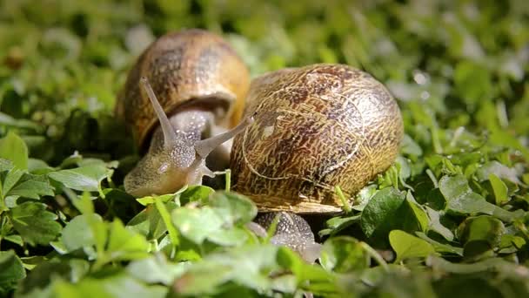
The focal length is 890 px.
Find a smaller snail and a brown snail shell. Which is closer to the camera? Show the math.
Smaller snail: pixel (182, 108), depth ≈ 18.3 cm
Brown snail shell: pixel (314, 138), depth ≈ 15.2 cm
Depths: 15.2 < 18.3
Closer to the camera: brown snail shell
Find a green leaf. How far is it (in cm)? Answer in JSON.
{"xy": [470, 199], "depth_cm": 14.5}
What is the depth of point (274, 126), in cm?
15.5
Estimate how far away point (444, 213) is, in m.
0.146
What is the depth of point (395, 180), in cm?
15.6
